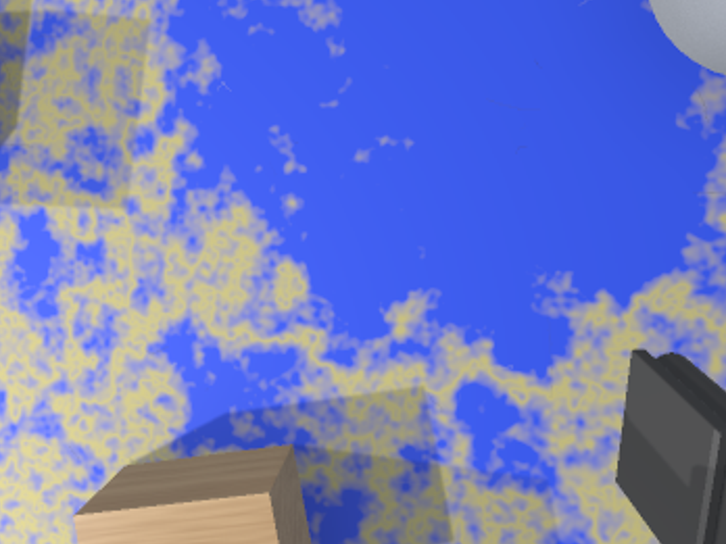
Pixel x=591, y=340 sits 25.5 cm from the camera.
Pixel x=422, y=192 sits 25.3 cm from the camera.
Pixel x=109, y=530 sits 23.1 cm from the camera.
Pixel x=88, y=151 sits 26.0 cm from the camera.
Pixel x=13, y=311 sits 26.9 cm from the camera.
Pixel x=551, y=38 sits 24.4 cm from the camera.
